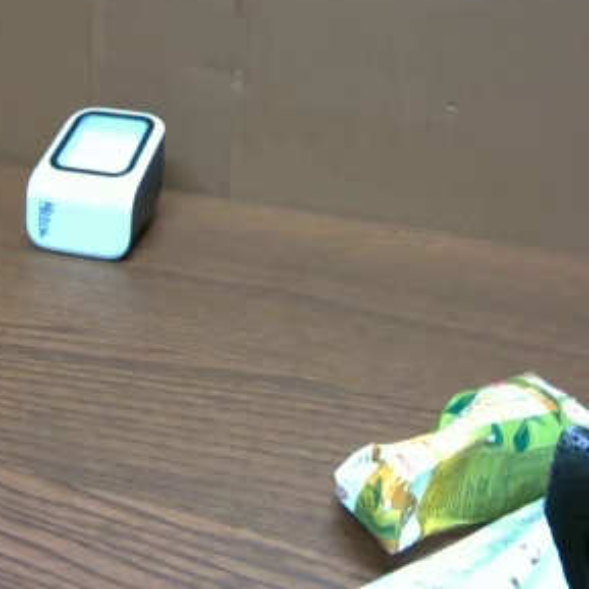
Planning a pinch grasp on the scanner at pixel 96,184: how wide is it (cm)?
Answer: 10.8
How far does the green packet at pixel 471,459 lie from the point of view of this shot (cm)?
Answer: 29.4
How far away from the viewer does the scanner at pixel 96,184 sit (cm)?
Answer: 52.7
